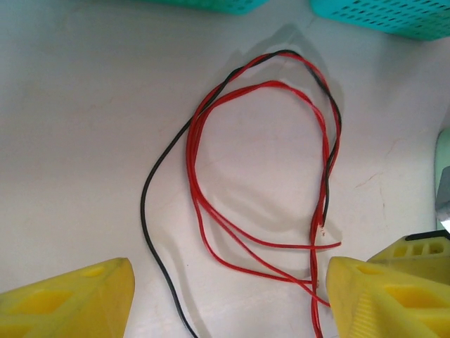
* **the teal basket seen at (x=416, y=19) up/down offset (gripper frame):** Up: 8.8 cm
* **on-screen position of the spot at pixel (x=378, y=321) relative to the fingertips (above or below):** Below
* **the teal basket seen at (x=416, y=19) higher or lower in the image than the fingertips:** Higher
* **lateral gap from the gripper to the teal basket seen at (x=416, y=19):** Right: 18.9 cm
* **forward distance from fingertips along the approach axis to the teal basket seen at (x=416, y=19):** 24.6 cm
